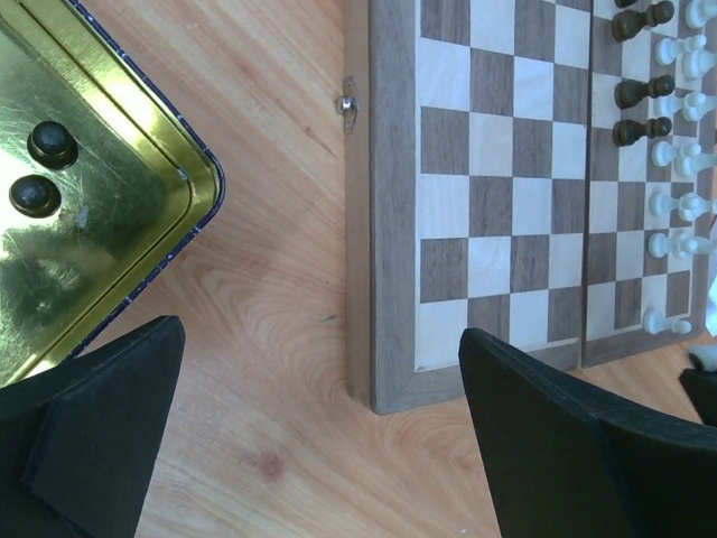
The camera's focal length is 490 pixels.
Prompt: Does the yellow tray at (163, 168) sit on the left-hand side of the gripper in this picture?
Response: Yes.

Prompt: teleop check: sideways distance from claw to the board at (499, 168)?
Response: Right 9.0 cm.

Prompt: How far past the fingertips, in the pointing direction, is the board?
Response: 12.0 cm.

Prompt: How far forward is the yellow tray, measured from the fingertips along where the gripper points?
Response: 7.5 cm.

